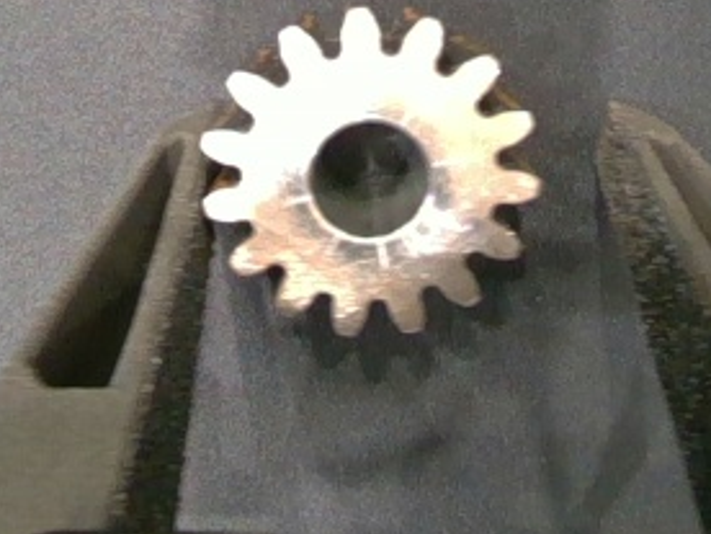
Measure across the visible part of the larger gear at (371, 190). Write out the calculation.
Physical size ≈ 3.7 cm
Endpoints: (364, 8), (376, 299)
Apparent size = √((376 - 364)² + (299 - 8)²) = 291 px
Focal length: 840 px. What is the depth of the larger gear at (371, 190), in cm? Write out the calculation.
Distance = focal length × physical size / apparent size = 840 × 3.7 / 291 = 10.7 cm
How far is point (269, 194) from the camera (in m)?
0.108
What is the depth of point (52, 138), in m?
0.129
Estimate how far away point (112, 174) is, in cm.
13.0
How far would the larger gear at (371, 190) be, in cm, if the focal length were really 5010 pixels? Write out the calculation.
Distance = focal length × physical size / apparent size = 5010 × 3.7 / 291 = 63.7 cm
